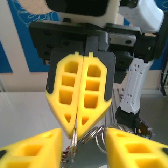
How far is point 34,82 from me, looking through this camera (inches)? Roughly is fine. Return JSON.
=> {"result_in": 35}
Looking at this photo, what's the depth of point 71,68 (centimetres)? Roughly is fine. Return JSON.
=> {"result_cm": 11}
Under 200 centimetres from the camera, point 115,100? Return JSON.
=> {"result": true}
